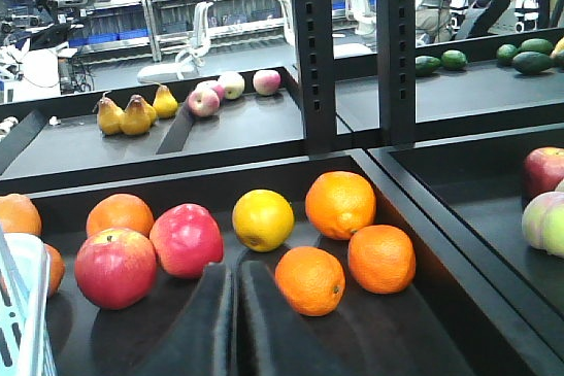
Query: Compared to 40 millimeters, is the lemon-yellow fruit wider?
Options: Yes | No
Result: Yes
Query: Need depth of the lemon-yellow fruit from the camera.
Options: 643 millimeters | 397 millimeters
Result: 643 millimeters
